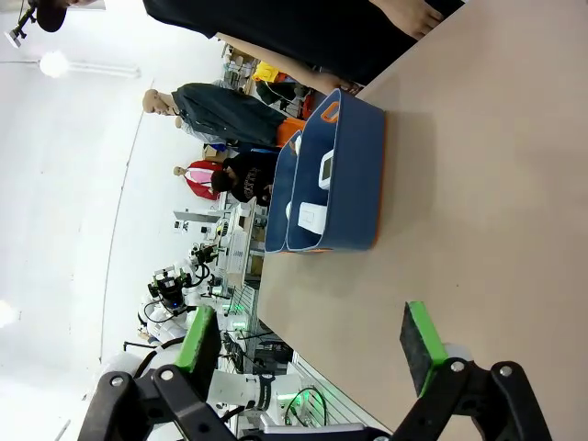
Query: Is the spot at pixel [562, 113] less than 55 centimeters away from where the picture was taken? (Y/N)
Result: Y.
Query: Would the clock basket at [354, 184] be more than 40 centimeters from the camera in this shot? (Y/N)
Result: Y.
Query: Work out how far the spot at pixel [530, 91] is from the camera's viewpoint. Give it in cm.
Result: The spot at pixel [530, 91] appears at a camera distance of 26.6 centimeters.
Query: Tell me how far into the scene the spot at pixel [124, 382] sits, measured from the camera. Give it in cm.
Result: The spot at pixel [124, 382] is at a depth of 9.2 centimeters.
Query: Can you estimate how far the clock basket at [354, 184] is from the spot at pixel [430, 277], in cm?
Result: The spot at pixel [430, 277] and the clock basket at [354, 184] are 20.0 centimeters apart.
Query: Say the depth of the spot at pixel [30, 243]. Give it in cm.
Result: The spot at pixel [30, 243] appears at a camera distance of 423.8 centimeters.
Query: Is the spot at pixel [430, 277] in excess of 50 centimeters from the lens? (Y/N)
Result: N.
